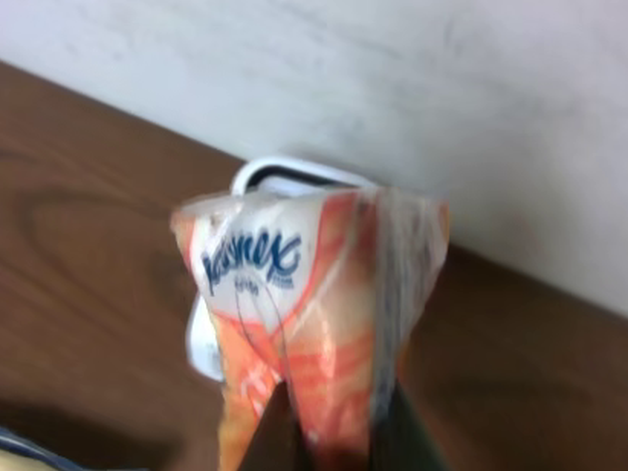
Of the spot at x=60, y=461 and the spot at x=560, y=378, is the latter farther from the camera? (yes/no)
yes

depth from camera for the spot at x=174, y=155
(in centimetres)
About 38.3 cm from the camera.

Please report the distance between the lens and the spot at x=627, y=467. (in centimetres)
Roughly 30.1 cm from the viewpoint.

